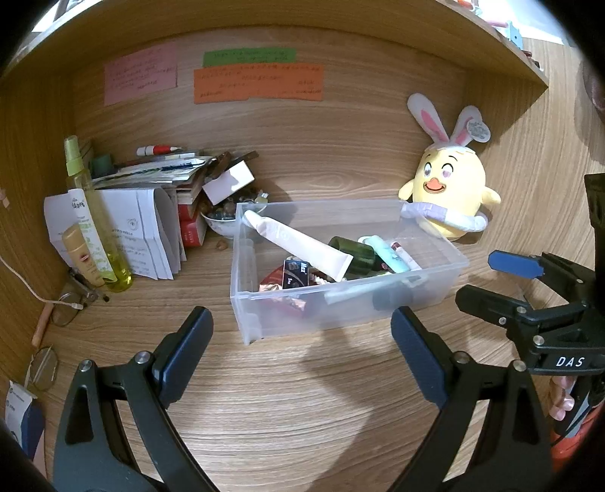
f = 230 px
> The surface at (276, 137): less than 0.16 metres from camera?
no
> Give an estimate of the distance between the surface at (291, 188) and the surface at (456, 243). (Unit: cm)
roughly 33.9 centimetres
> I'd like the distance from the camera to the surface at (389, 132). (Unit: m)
Looks like 0.383 metres.
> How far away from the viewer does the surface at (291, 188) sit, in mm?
It's roughly 417 millimetres from the lens.
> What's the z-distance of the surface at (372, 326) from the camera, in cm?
That's 24.3 centimetres.
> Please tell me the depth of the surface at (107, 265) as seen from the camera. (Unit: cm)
It's 22.4 centimetres away.
